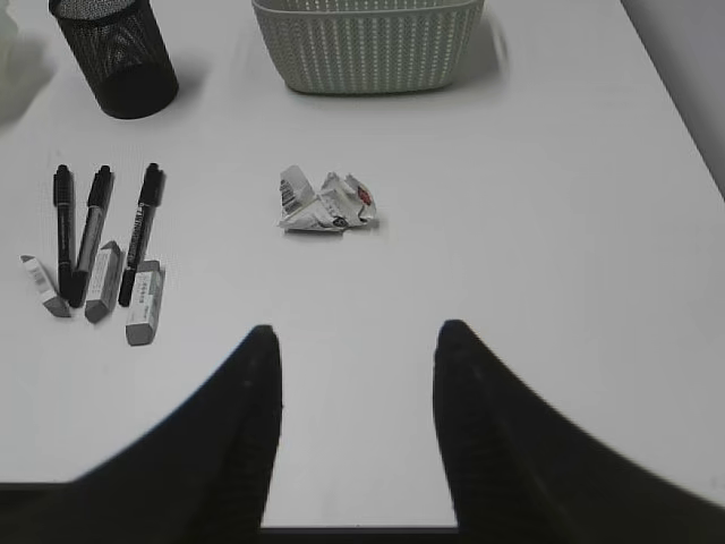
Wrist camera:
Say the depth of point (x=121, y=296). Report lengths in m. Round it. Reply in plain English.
Point (x=121, y=296) has a depth from the camera of 0.39 meters.
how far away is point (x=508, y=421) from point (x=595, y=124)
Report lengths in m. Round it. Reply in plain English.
The straight-line distance between point (x=595, y=124) and point (x=508, y=421) is 0.44 meters.
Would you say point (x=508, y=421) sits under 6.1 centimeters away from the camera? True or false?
false
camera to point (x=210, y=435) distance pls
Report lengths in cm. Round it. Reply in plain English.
The estimated depth of point (x=210, y=435) from the camera is 8 centimeters.
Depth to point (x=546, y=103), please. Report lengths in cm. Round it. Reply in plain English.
Seen from the camera, point (x=546, y=103) lies at a depth of 49 centimeters.
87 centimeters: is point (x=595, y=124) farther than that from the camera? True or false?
false
